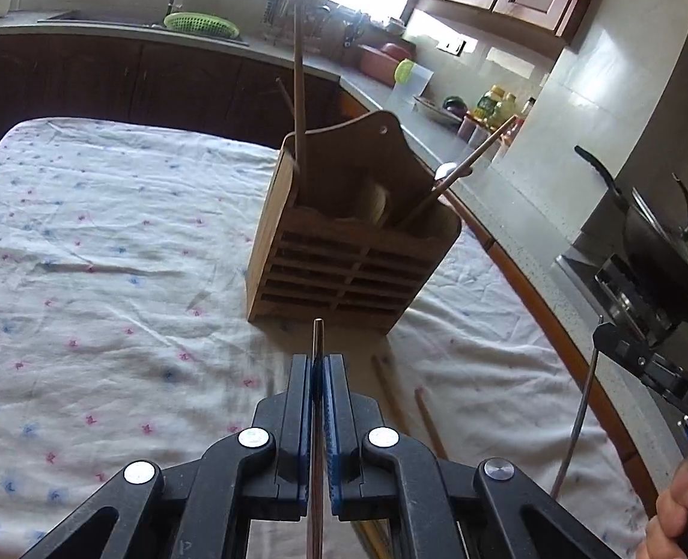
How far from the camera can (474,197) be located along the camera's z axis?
0.665m

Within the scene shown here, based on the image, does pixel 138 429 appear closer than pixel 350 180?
Yes

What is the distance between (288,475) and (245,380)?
0.671 feet

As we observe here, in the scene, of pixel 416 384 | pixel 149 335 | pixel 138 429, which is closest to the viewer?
pixel 138 429

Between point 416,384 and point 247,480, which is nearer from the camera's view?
point 247,480

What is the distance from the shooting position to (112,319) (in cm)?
24.0

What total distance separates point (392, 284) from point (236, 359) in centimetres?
14.0

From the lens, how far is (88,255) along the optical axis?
0.270 meters

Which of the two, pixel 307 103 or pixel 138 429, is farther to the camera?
pixel 307 103

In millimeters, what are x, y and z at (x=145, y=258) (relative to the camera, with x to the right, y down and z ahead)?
(-179, -18, 299)

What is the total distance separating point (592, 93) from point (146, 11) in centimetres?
164.3

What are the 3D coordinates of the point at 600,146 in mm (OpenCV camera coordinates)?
(626, -310, 692)

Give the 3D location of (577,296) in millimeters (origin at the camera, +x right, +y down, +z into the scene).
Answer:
(393, 30, 532)

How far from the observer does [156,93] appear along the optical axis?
99.2cm

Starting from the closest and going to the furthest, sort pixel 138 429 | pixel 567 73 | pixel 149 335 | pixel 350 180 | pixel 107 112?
1. pixel 138 429
2. pixel 149 335
3. pixel 350 180
4. pixel 567 73
5. pixel 107 112

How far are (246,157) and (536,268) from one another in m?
0.483

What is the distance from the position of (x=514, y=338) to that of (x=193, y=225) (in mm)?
417

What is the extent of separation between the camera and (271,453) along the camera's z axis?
0.071m

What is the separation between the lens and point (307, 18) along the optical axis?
4.139 feet

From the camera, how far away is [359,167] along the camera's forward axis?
289 millimetres

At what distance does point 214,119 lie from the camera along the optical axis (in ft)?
3.751

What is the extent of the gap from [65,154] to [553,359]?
2.327 ft

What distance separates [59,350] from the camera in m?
0.199
